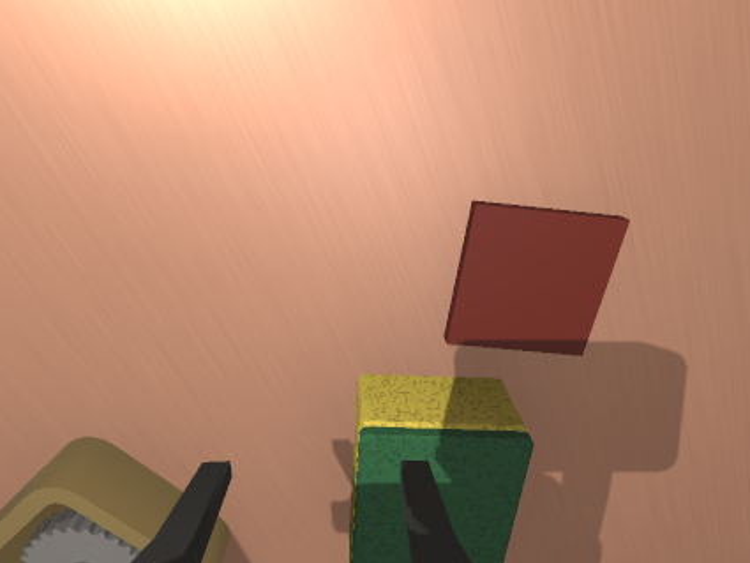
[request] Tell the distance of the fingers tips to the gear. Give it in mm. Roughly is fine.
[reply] 173 mm
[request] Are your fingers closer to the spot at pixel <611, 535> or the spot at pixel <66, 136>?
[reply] the spot at pixel <66, 136>
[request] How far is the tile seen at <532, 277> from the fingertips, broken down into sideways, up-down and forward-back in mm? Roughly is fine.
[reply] right: 72 mm; up: 28 mm; forward: 69 mm
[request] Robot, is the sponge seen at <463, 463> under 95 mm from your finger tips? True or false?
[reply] true
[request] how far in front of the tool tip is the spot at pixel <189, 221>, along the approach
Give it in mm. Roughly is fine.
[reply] 73 mm
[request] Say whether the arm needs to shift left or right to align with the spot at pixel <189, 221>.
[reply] left
